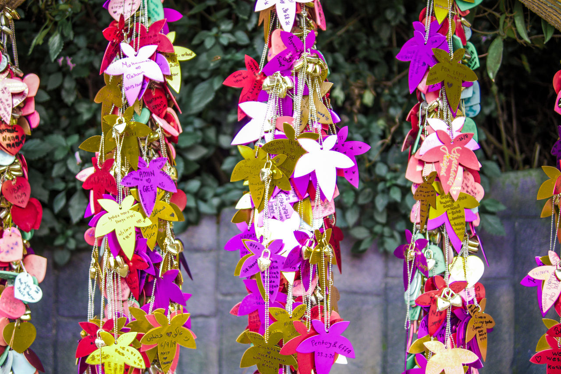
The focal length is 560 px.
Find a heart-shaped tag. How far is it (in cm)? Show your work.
Location: (470, 270)
Endpoints: (450, 269), (484, 269)
Size in pixels = 484 - 450 = 34 px
Actual size: about 4.5 cm
Depth = focal length * actual size / size in pixels = 560 * 4.5 / 34 = 74.1 cm
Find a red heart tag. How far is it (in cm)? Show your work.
Location: (28, 215)
Endpoints: (15, 223), (42, 206)
Size in pixels = sqrt((42 - 15)^2 + (223 - 206)^2) = 32 px
Actual size: about 4.5 cm
Depth = focal length * actual size / size in pixels = 560 * 4.5 / 32 = 78.8 cm
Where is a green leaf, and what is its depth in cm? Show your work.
Location: (495, 57)
Endpoints: (491, 80), (498, 36)
Size in pixels = sqrt((498 - 491)^2 + (80 - 36)^2) = 45 px
Actual size: about 7.2 cm
Depth = focal length * actual size / size in pixels = 560 * 7.2 / 45 = 89.6 cm
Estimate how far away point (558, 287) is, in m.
0.75
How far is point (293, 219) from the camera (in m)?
0.70
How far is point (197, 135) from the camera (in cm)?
104.1
